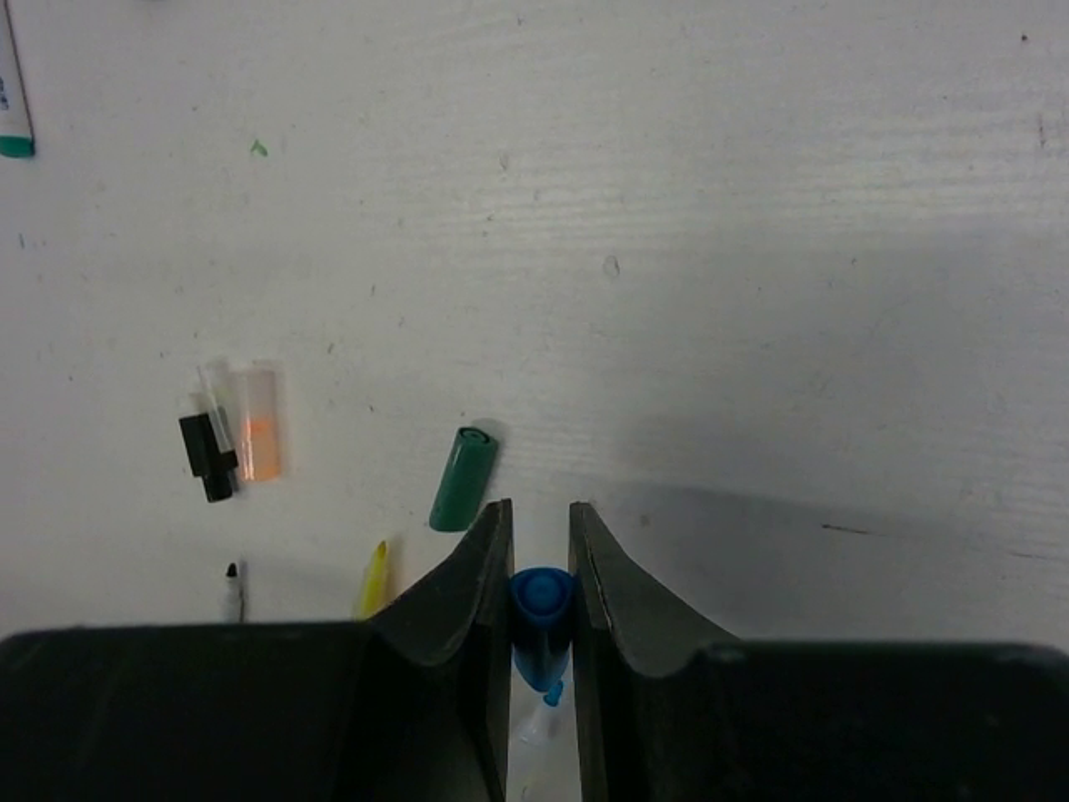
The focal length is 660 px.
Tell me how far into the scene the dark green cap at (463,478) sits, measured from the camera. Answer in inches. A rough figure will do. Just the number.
7
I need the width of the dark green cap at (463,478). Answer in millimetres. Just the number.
14
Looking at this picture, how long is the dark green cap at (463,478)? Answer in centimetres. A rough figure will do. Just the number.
3
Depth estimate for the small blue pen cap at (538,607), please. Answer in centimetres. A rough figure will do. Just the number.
12
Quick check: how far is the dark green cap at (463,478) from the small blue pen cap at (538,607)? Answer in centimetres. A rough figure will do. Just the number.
8
